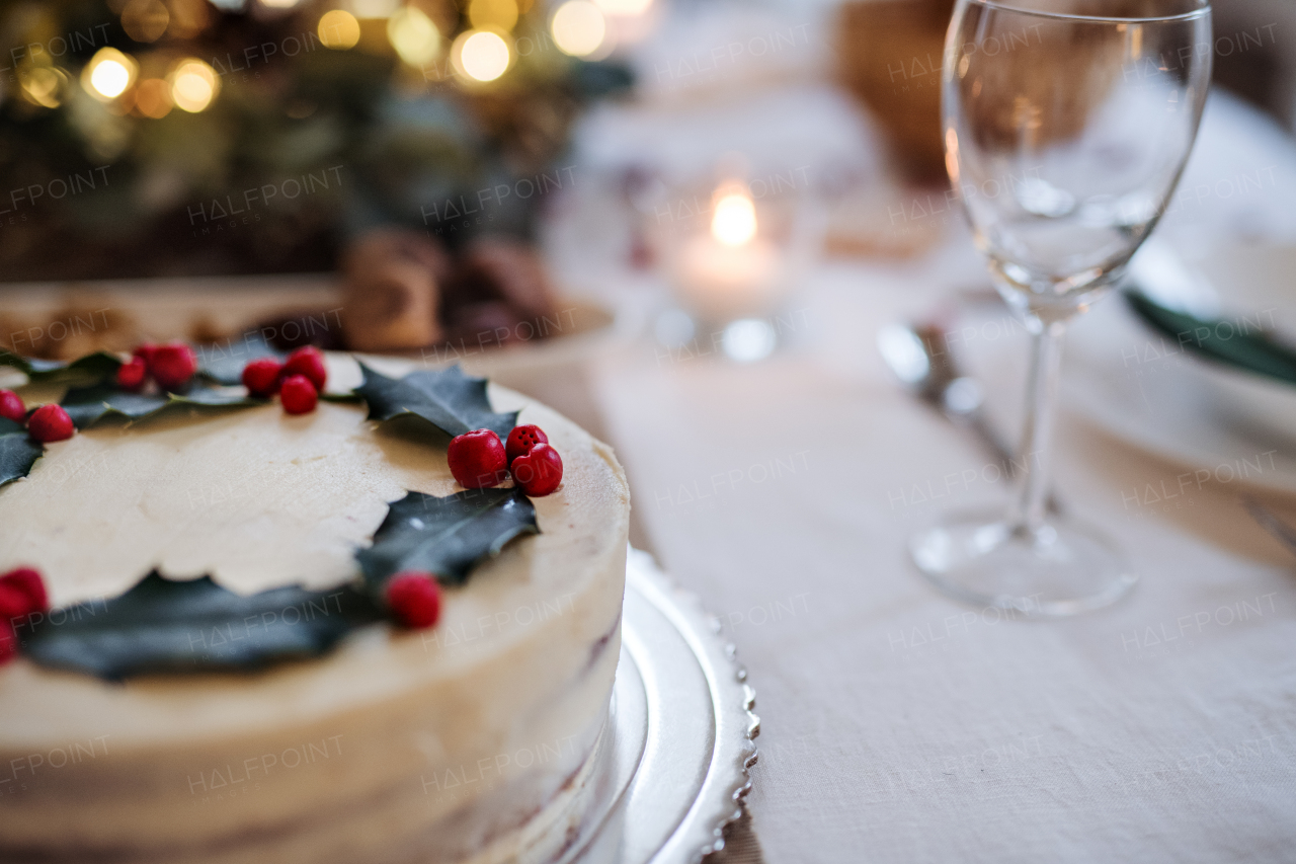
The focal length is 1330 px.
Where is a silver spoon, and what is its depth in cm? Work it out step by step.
Position in the image: (944, 384)
Edges: (888, 324), (1058, 512)
Size in the image = sqrt((1058 - 888)^2 + (512 - 324)^2) = 253 px
True size: about 9.7 cm
Distance = focal length * true size / size in the image = 1330 * 9.7 / 253 = 51.0 cm
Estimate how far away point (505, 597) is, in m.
0.286
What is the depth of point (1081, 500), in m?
0.450
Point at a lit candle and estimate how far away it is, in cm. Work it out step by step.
Position in the image: (729, 261)
Edges: (722, 320), (735, 183)
Size in the image = sqrt((735 - 722)^2 + (320 - 183)^2) = 138 px
True size: about 5.9 cm
Distance = focal length * true size / size in the image = 1330 * 5.9 / 138 = 56.9 cm
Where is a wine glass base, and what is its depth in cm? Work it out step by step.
Position in the image: (1022, 566)
Edges: (910, 550), (1135, 581)
Size in the image = sqrt((1135 - 910)^2 + (581 - 550)^2) = 227 px
True size: about 7.0 cm
Distance = focal length * true size / size in the image = 1330 * 7.0 / 227 = 41.0 cm
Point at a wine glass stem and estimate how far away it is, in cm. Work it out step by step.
Position in the image: (1037, 429)
Edges: (1027, 534), (1050, 323)
Size in the image = sqrt((1050 - 1027)^2 + (534 - 323)^2) = 212 px
True size: about 6.5 cm
Distance = focal length * true size / size in the image = 1330 * 6.5 / 212 = 40.8 cm
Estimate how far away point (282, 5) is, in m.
0.631
